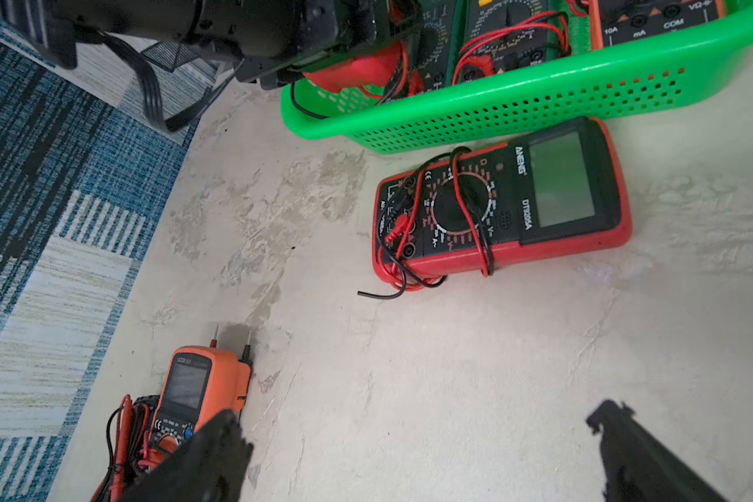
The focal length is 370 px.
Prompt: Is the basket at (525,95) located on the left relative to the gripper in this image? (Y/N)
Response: N

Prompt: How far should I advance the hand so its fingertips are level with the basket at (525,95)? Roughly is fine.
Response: About 17 cm

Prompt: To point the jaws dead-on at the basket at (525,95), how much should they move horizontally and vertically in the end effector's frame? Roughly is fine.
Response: 6 cm to the right / 5 cm up

